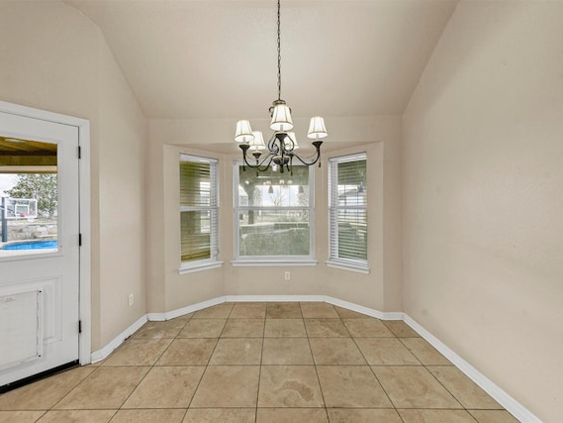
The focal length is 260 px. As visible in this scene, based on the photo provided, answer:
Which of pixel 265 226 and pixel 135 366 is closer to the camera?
pixel 135 366

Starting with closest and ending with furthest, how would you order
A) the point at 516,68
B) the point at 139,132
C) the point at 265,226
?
the point at 516,68
the point at 139,132
the point at 265,226

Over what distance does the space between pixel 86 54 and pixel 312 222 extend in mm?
3114

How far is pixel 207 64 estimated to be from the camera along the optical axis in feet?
8.54

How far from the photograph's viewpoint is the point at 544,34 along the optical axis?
1.59m

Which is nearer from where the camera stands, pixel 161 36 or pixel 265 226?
pixel 161 36

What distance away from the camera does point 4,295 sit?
1836 millimetres

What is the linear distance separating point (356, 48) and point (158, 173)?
8.44ft

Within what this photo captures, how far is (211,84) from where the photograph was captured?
9.14 feet

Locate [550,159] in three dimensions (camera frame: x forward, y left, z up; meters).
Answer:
(1.57, -1.57, 0.30)

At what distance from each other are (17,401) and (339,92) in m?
3.89

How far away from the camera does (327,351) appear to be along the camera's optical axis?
247cm

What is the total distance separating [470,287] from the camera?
217 cm

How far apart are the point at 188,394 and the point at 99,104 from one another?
2.55 metres

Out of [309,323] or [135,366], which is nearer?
[135,366]

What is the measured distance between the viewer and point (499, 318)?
1905mm

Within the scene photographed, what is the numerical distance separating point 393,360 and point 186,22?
3.56 metres

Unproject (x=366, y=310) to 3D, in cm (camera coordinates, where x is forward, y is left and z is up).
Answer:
(333, -108, -127)

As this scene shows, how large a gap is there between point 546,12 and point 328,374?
2.82 meters

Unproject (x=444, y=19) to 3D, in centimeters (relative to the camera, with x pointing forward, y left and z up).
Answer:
(232, -143, 169)

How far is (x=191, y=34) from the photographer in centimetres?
235

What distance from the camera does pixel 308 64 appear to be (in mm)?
2641

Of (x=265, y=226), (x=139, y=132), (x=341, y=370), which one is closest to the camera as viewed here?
(x=341, y=370)
